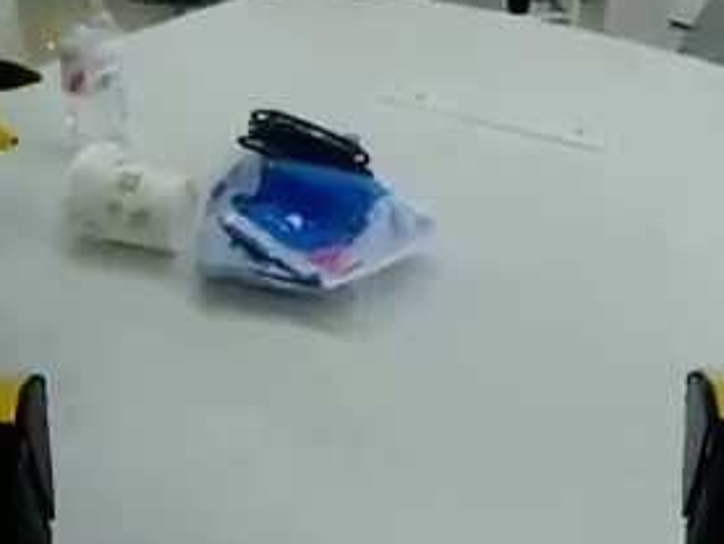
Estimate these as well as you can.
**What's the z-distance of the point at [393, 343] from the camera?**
0.331 metres.

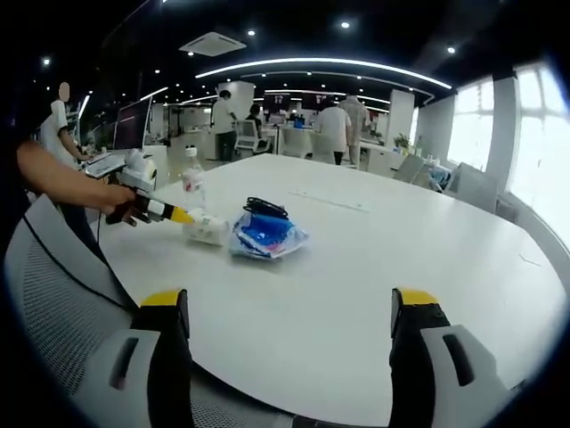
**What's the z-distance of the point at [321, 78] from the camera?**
4.788 metres.

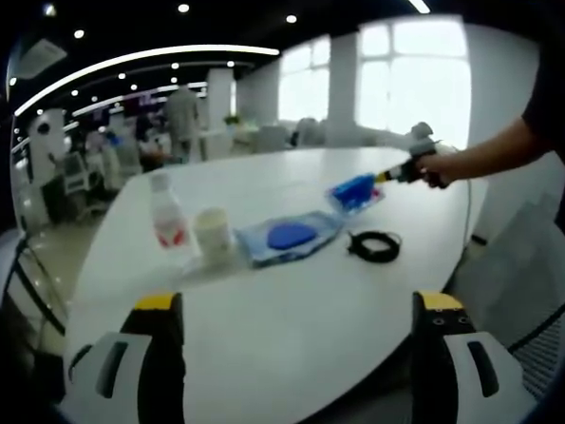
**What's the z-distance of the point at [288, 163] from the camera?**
1.018 metres.

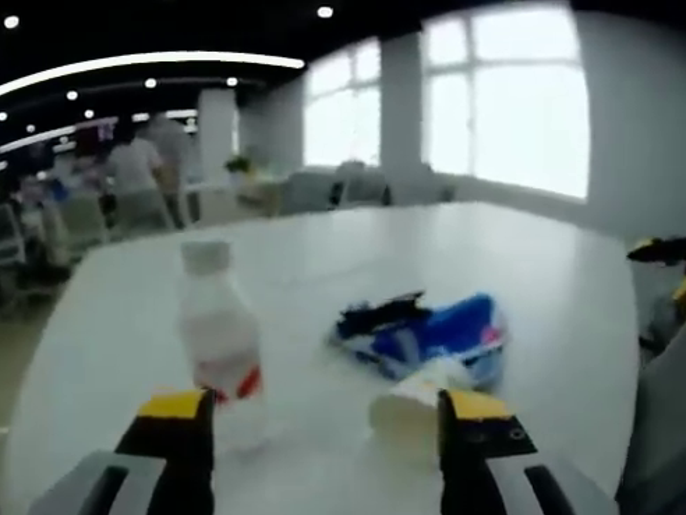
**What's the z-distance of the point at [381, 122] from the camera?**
3.257 metres.

